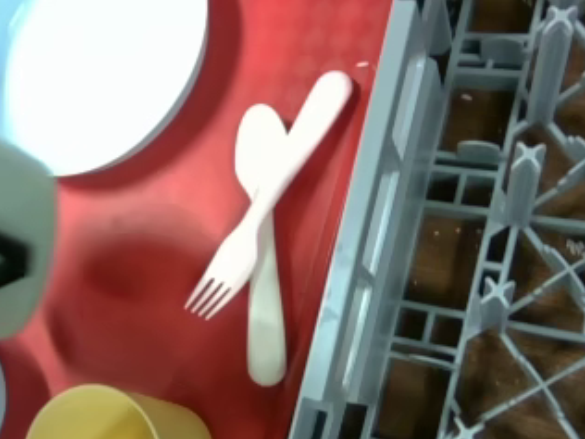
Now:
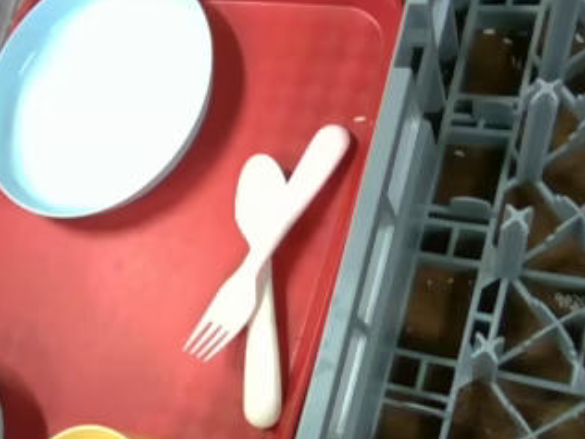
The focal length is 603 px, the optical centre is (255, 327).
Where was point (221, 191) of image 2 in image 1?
[220, 144]
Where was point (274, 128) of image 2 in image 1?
[274, 77]
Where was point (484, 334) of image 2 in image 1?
[493, 280]
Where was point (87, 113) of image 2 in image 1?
[80, 68]
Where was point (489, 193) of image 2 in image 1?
[498, 137]
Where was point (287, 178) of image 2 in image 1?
[288, 129]
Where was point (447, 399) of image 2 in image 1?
[455, 351]
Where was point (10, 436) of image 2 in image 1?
[12, 399]
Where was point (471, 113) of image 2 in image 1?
[478, 54]
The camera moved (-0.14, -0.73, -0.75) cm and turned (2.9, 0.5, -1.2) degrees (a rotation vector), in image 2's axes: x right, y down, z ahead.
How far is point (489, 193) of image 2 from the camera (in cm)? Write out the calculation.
In image 1: (498, 137)
Lens distortion: small
With the camera's turn undone = (498, 137) rotated by (-2.9, -0.5, 1.2) degrees = (492, 176)
Disparity in y = 176 - 193 = -17 px
Pixels from centre = 176 - 327 = -151 px
Depth = (focal length · move down - pixels from centre · move ahead) / disparity = (603 · (-0.73) - (-151) · (-0.75)) / (-17) = (-440.19 - 113.25) / (-17) = -553.44 / (-17) = 32.6 cm
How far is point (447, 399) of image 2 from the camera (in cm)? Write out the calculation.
In image 1: (455, 351)
Lens distortion: small
With the camera's turn undone = (455, 351) rotated by (-2.9, -0.5, 1.2) degrees = (449, 386)
Disparity in y = 386 - 399 = -13 px
Pixels from centre = 386 - 327 = 59 px
Depth = (focal length · move down - pixels from centre · move ahead) / disparity = (603 · (-0.73) - 59 · (-0.75)) / (-13) = (-440.19 - (-44.25)) / (-13) = -395.94 / (-13) = 30.5 cm
